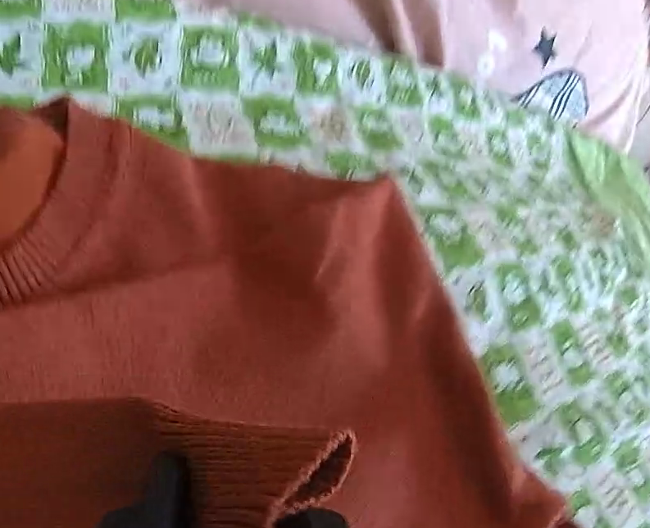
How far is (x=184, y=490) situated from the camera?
0.098 metres

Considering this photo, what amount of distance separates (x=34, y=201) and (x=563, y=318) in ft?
1.072

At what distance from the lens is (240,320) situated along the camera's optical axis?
0.201m

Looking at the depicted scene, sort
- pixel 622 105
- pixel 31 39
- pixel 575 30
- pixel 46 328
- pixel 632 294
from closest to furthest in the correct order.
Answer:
pixel 46 328, pixel 31 39, pixel 632 294, pixel 575 30, pixel 622 105

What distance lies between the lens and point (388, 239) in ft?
0.829

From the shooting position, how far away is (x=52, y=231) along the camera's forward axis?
172 mm

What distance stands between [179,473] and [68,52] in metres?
0.243

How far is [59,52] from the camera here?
237mm

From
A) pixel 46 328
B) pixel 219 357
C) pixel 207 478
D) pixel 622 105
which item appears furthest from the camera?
pixel 622 105

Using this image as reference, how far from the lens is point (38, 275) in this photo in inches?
6.40

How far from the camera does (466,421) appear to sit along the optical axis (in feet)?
0.704

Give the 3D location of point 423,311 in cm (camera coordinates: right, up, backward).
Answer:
(4.8, -2.2, -24.2)

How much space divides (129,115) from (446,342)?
0.200m

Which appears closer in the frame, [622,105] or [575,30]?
[575,30]

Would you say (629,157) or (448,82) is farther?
(629,157)

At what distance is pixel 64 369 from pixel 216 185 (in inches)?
4.62

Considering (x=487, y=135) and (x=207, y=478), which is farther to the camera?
(x=487, y=135)

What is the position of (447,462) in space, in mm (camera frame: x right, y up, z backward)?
(55, -82, -203)

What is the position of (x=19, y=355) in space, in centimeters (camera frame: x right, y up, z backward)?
(-9.9, -2.8, -14.2)

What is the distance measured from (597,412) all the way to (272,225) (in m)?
0.236

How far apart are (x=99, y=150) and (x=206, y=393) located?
11.0 centimetres

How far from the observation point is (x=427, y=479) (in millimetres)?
194

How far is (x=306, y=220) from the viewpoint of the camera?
226mm
